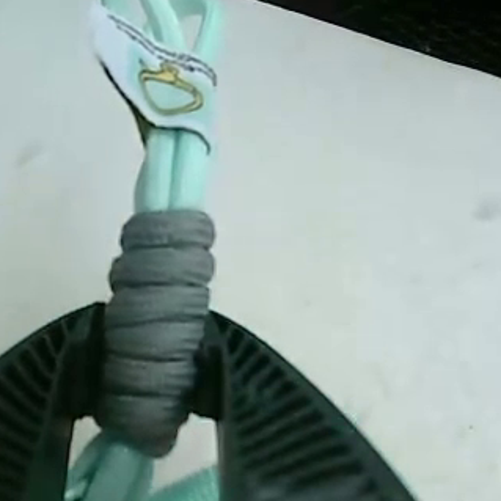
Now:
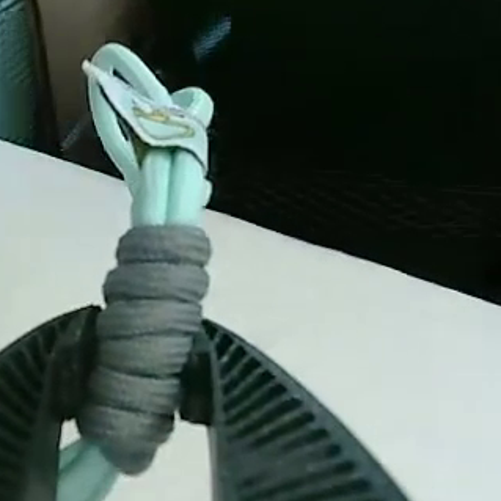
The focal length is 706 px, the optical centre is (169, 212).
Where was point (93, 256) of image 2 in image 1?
[370, 107]
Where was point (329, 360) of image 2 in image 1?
out of view
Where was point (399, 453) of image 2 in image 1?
out of view
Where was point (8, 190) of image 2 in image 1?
[283, 32]
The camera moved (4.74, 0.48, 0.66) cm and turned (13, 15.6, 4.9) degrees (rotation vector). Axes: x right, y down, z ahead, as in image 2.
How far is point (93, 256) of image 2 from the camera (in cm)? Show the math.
In image 1: (370, 107)
Lens distortion: small
Corrected for the turn = (370, 107) rotated by (-13, -15.6, -4.9) degrees = (169, 262)
Parallax in x = 169 - 93 = 76 px
Pixels from centre = 169 - 169 = 0 px
Depth = (focal length × move right - pixels from centre × move ahead) / parallax = (706 × 4.74 - 0 × 0.66) / 76 = (3346.44 - 0) / 76 = 3346.44 / 76 = 44.0 cm
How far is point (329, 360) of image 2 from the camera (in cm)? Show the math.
In image 1: out of view, so can't triangulate
Depth by eye ≈ 40.7 cm
